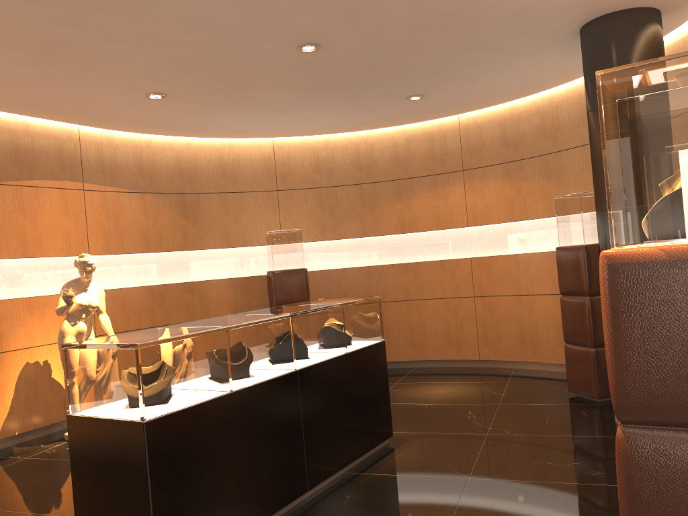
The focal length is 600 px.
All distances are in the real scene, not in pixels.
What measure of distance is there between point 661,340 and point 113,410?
2468 millimetres

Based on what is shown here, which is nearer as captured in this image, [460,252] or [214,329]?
[214,329]

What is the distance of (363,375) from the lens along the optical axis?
15.1 feet

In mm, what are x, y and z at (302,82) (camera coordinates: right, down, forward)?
(-404, -1710, 5823)

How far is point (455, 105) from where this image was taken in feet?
23.7

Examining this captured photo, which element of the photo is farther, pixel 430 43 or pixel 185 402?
pixel 430 43

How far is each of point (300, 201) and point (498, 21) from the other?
419 centimetres

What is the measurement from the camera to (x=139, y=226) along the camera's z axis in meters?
7.30

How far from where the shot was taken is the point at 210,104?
20.6ft

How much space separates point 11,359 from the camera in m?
5.92

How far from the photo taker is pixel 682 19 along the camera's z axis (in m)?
4.99

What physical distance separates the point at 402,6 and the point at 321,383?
272 centimetres

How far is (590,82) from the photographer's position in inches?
193

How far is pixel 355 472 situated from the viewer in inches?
170

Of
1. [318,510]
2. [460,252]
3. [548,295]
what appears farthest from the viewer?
[460,252]

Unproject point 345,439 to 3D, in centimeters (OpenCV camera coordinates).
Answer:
(1, 132, 433)

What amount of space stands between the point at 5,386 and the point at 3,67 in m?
3.04

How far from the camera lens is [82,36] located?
4.29 m

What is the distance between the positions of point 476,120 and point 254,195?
3.11 metres

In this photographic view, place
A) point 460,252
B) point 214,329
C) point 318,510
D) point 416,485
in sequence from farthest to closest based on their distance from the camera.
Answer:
point 460,252
point 416,485
point 318,510
point 214,329

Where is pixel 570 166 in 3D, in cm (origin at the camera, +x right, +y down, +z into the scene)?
(259, -104, 679)

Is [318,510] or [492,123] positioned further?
[492,123]

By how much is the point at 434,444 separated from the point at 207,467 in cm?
224
